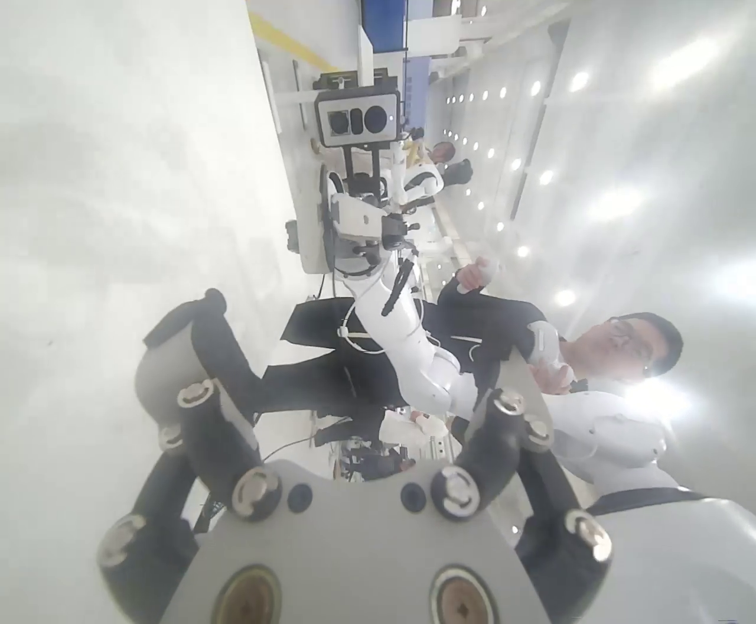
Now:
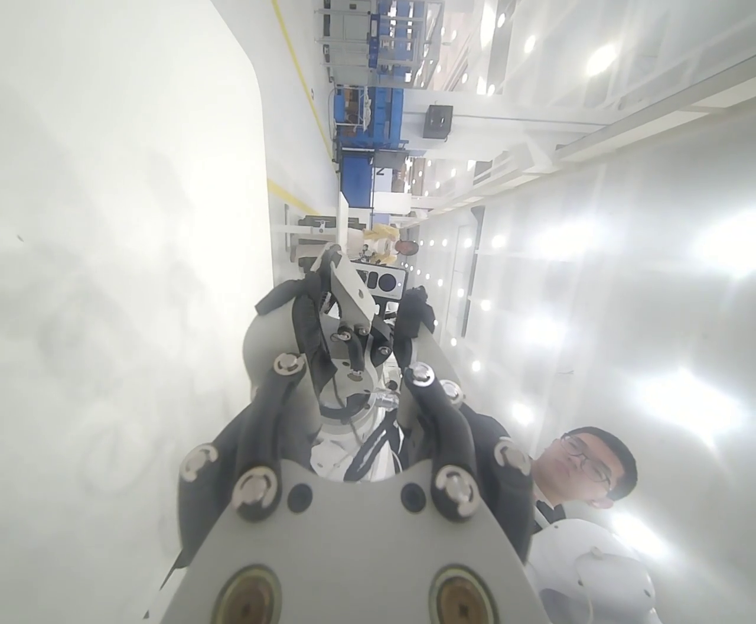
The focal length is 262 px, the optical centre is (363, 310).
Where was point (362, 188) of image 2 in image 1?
[392, 17]
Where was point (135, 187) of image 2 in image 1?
[60, 35]
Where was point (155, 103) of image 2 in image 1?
out of view
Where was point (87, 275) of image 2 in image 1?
[54, 170]
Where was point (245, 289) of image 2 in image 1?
[253, 179]
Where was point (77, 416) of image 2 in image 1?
[111, 315]
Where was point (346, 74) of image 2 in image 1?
out of view
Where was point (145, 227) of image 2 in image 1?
[99, 100]
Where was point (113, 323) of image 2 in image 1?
[109, 225]
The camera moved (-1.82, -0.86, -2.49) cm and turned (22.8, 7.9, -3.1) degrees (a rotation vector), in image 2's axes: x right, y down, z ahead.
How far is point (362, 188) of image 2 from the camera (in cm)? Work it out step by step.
Same point in image 1: (392, 17)
Lens distortion: small
Corrected for the turn = (392, 17) rotated by (-22.8, -7.9, 3.1) degrees = (362, 187)
Shift in y = 187 - 188 = -1 px, too small to triangulate
Depth ~ 577.1 cm
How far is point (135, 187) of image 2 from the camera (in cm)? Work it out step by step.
Same point in image 1: (60, 35)
Lens distortion: small
Corrected for the turn = (60, 35) rotated by (-22.8, -7.9, 3.1) degrees = (83, 160)
Shift in x = 83 - 135 = -52 px
Pixels from centre = 83 - 363 = -280 px
Depth = (focal length * move right - pixels from centre * move ahead) / shift = (262 * (-1.82) - (-280) * (-2.49)) / (-52) = (-476.84 - 697.2) / (-52) = -1174.04 / (-52) = 22.6 cm
